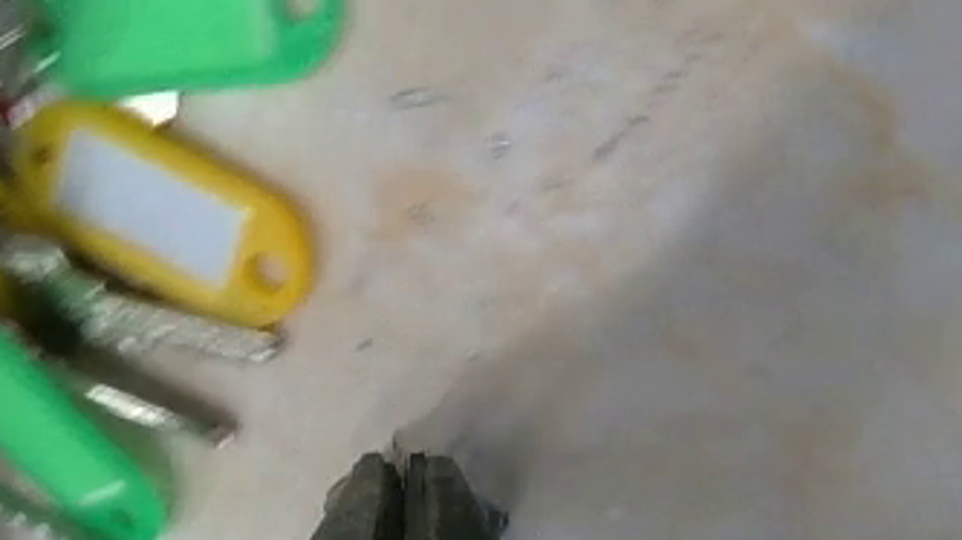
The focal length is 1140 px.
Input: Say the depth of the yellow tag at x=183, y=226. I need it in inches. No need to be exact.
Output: 7 inches
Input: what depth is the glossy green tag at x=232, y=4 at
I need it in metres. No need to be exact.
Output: 0.16 metres
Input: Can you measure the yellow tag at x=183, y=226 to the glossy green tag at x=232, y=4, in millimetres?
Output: 33 millimetres
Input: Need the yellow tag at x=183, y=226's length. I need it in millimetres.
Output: 50 millimetres
